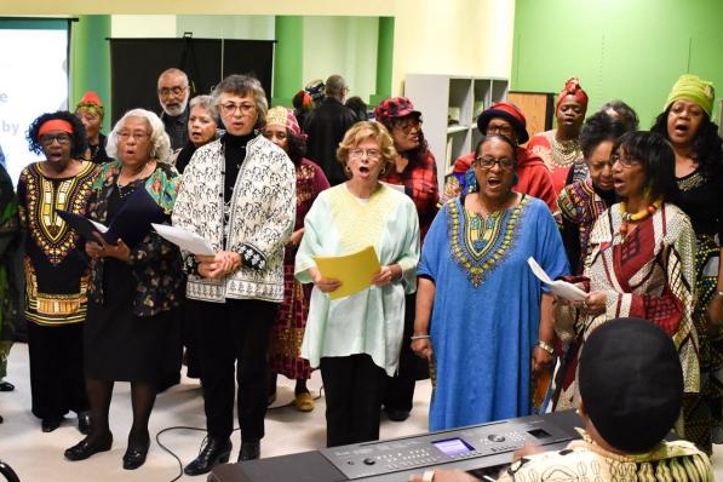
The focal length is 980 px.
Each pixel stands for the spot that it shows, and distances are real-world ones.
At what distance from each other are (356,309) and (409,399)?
148 cm

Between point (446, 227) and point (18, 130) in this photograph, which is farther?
point (18, 130)

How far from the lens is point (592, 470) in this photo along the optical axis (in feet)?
5.37

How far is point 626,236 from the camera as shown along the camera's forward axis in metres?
3.22

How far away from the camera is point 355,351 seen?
11.5 feet

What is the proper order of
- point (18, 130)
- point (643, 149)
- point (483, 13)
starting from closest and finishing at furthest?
point (643, 149) < point (18, 130) < point (483, 13)

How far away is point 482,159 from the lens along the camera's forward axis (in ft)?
10.4

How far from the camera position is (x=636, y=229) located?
3194 millimetres

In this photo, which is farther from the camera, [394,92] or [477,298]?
[394,92]

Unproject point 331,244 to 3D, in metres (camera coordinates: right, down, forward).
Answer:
(-0.11, 0.01, 3.56)

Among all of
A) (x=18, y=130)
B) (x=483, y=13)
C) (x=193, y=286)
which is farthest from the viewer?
(x=483, y=13)

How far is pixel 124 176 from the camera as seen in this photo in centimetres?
403

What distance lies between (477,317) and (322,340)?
611mm

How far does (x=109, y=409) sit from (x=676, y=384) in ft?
11.3

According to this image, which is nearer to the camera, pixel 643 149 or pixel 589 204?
pixel 643 149

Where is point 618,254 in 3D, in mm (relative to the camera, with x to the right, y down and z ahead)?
(823, 45, 3228)

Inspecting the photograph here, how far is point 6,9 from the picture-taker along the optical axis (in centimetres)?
664

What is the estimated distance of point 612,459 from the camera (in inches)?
65.1

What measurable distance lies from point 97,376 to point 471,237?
5.73 feet

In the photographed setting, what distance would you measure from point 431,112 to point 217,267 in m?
3.33

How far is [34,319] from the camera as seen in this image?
4.24m

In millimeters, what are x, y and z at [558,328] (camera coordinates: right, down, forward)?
(656, 294, 3331)

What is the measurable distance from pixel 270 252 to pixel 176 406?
1526 millimetres
